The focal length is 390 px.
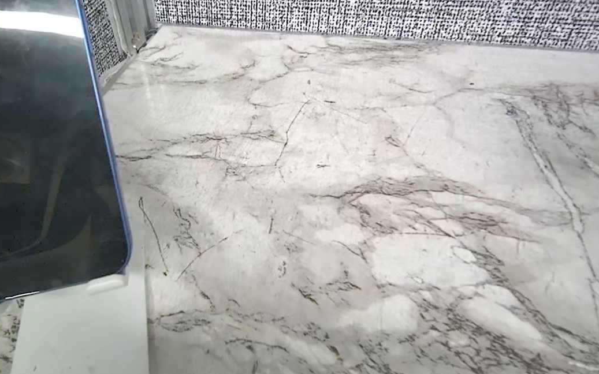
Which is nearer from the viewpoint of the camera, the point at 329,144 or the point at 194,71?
the point at 329,144

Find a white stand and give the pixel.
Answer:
(82,362)

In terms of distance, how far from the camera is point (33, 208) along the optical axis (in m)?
0.138

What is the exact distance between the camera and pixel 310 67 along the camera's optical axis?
369 millimetres

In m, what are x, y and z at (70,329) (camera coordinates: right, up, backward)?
(-0.118, -0.069, -0.182)

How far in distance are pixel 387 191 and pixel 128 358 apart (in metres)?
0.182

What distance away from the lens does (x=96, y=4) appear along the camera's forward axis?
16.10 inches

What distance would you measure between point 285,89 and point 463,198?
159mm

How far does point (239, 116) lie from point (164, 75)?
3.95 inches

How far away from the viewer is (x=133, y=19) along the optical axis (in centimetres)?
44.8

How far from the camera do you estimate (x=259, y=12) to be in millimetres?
451

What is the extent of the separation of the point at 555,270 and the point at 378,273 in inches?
3.60

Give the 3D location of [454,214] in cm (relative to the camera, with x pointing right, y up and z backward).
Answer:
(9.0, -1.5, -26.0)

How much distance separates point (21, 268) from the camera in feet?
0.458

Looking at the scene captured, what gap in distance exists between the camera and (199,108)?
0.319 meters

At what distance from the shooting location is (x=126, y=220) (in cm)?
15.4

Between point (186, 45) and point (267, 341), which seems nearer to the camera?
point (267, 341)

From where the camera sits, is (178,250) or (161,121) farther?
(161,121)
